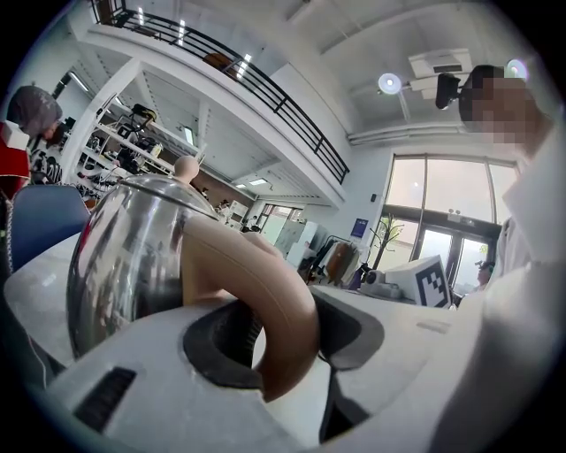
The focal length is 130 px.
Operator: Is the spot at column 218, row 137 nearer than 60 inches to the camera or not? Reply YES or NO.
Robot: NO.
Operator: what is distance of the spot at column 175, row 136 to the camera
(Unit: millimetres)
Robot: The spot at column 175, row 136 appears at a camera distance of 1454 millimetres.
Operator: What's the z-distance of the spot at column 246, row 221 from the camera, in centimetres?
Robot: The camera is separated from the spot at column 246, row 221 by 588.8 centimetres.
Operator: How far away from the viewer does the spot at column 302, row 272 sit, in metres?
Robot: The spot at column 302, row 272 appears at a camera distance of 3.156 metres.
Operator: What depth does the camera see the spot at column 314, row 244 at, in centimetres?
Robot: The distance from the camera to the spot at column 314, row 244 is 350.5 centimetres.
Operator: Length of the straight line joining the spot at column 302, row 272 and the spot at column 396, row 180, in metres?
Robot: The distance of the spot at column 302, row 272 from the spot at column 396, row 180 is about 3.616 metres.
